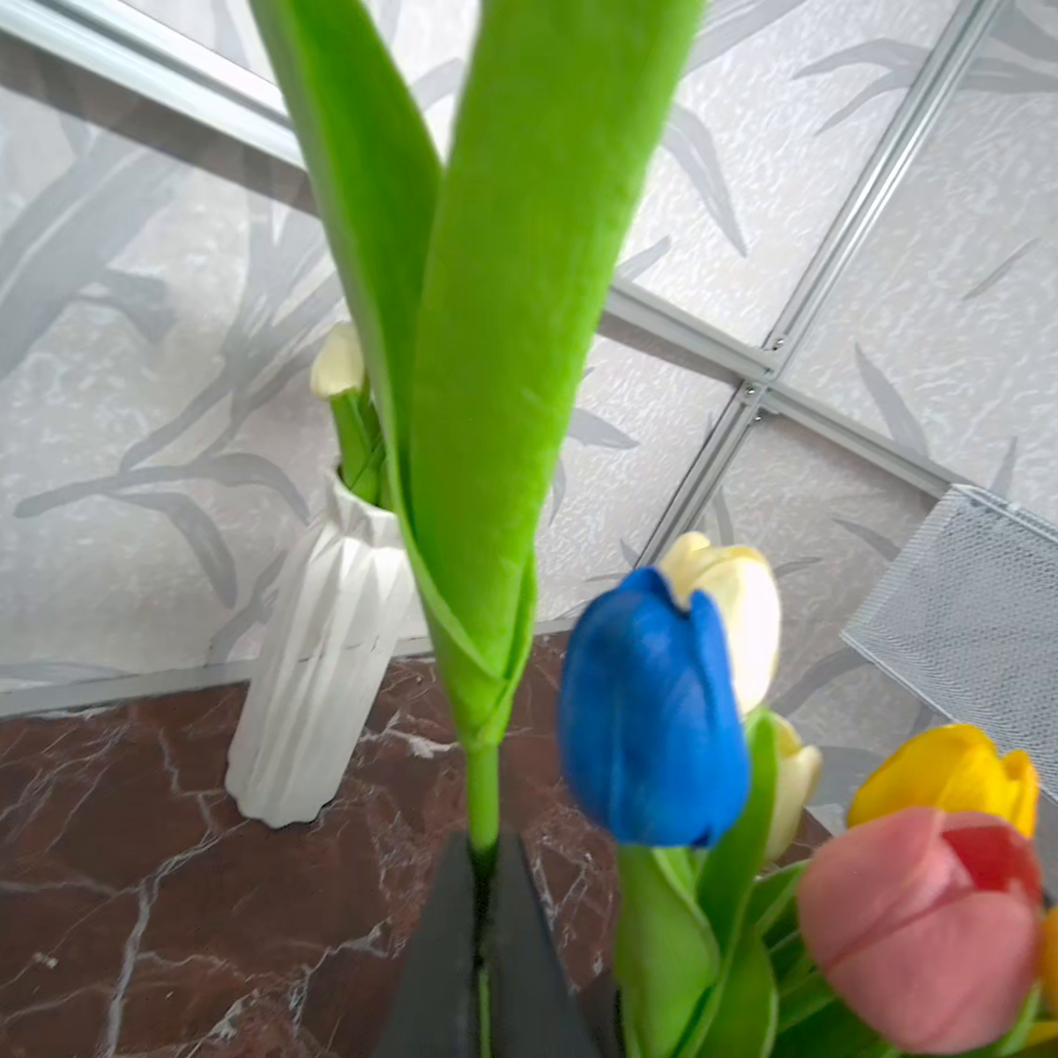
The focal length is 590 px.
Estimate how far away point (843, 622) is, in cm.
72.9
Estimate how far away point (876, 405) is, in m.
0.706
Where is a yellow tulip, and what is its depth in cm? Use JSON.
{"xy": [946, 773], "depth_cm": 14.7}
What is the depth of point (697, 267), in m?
0.630
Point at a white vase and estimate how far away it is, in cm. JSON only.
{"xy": [346, 582], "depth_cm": 33.4}
